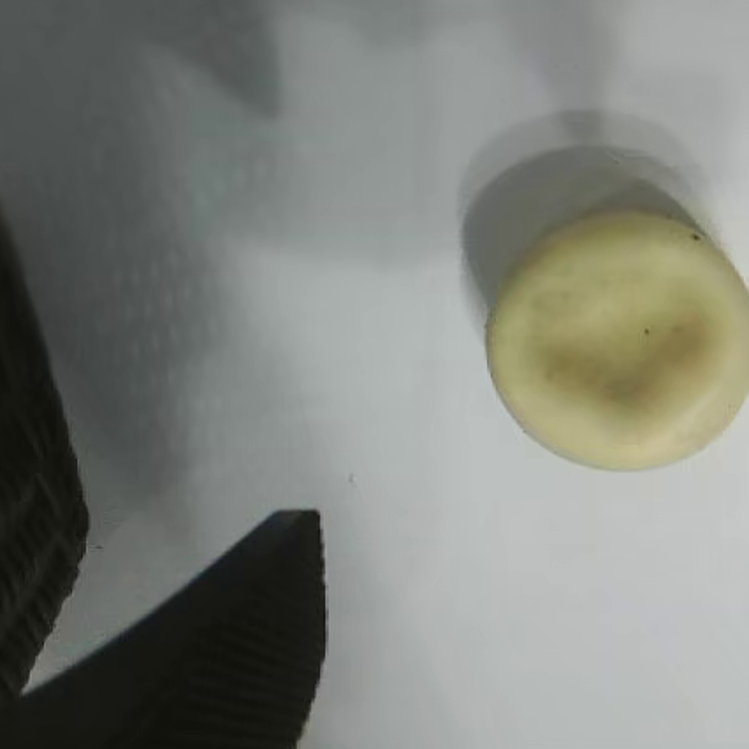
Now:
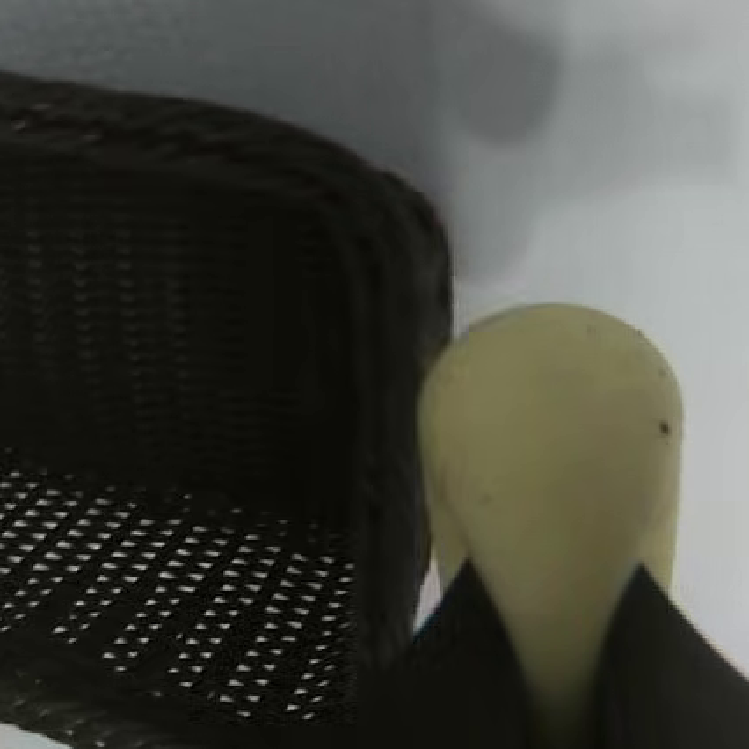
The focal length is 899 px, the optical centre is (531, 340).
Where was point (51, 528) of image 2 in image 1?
out of view
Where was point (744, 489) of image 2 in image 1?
[408, 460]
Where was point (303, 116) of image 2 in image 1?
out of view
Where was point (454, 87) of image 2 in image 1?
out of view
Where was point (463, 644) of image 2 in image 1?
on the gripper
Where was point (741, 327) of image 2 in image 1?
[356, 275]
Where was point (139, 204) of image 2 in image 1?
out of view
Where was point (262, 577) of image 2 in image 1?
out of view
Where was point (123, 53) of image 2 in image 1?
out of view
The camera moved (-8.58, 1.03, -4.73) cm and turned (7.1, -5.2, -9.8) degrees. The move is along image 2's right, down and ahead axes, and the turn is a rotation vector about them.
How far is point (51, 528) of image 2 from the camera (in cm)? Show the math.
Same point in image 1: out of view, so can't triangulate
Estimated depth ≈ 32.7 cm
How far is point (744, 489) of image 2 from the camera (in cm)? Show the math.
Same point in image 1: (408, 460)
Lens distortion: small
Corrected for the turn = (408, 460) rotated by (-7.1, 5.2, 9.8) degrees = (460, 557)
Parallax in x = 460 - 744 = -284 px
Pixels from centre = 460 - 531 = -71 px
Depth = (focal length * move right - pixels from centre * move ahead) / parallax = (899 * (-8.58) - (-71) * (-4.73)) / (-284) = (-7713.42 - 335.83) / (-284) = -8049.25 / (-284) = 28.3 cm
